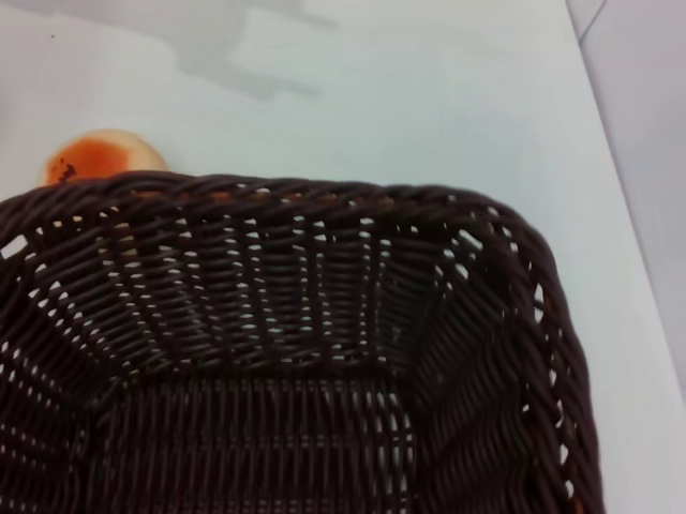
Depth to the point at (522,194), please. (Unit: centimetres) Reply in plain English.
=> 42.5 cm or so.
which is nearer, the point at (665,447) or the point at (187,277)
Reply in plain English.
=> The point at (187,277) is in front.
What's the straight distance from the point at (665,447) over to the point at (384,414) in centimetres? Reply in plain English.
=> 15.6 cm
